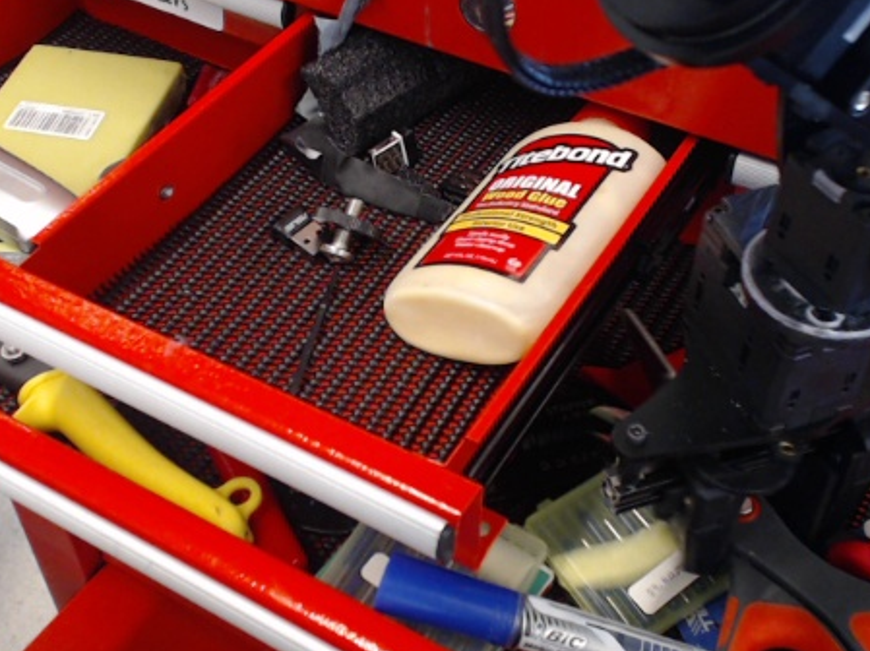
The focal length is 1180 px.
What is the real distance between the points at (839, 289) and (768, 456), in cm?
7.7
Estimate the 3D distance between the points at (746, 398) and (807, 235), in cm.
5.5
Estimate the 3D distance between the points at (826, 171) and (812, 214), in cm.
1.1
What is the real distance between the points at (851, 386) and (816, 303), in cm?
4.0
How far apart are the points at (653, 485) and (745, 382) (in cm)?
3.7
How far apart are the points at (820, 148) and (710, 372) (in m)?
0.079
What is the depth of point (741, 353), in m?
0.302
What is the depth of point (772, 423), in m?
0.301
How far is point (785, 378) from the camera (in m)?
0.288
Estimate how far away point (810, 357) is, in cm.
28.5
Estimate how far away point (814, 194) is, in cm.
26.0
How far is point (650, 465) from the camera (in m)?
0.320
